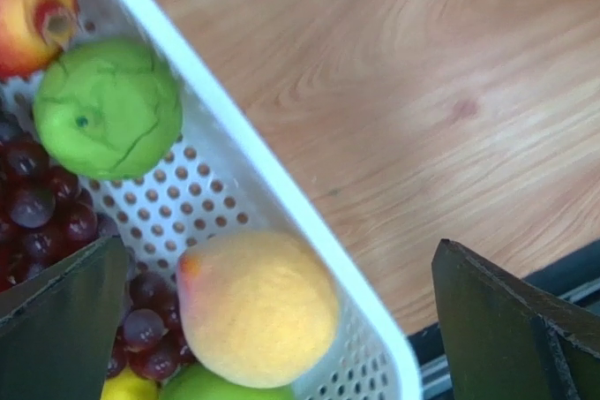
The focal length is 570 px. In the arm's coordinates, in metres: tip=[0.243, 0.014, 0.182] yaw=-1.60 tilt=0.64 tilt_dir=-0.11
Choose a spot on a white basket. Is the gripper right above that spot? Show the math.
White basket: pixel (195, 200)
Going straight down, the gripper lands at: (268, 178)
Error right in the image: about -0.039 m
Error up in the image: about -0.032 m
Image right, in the arm's axes = (cos(yaw), sin(yaw)) = (cos(-1.60), sin(-1.60)) = (-0.029, -1.000)
Image up, in the arm's axes = (-sin(yaw), cos(yaw)) = (1.000, -0.029)
Move = error right * image right + error up * image up = -0.039 * (-0.029, -1.000) + (-0.032) * (1.000, -0.029) = (-0.031, 0.040) m
New position = tip + move = (0.243, 0.014) + (-0.031, 0.040) = (0.212, 0.054) m
Length of the move = sqrt((-0.031)^2 + 0.040^2) = 0.051 m
Lined up (within 0.02 m)? 0.051 >= 0.02, so no
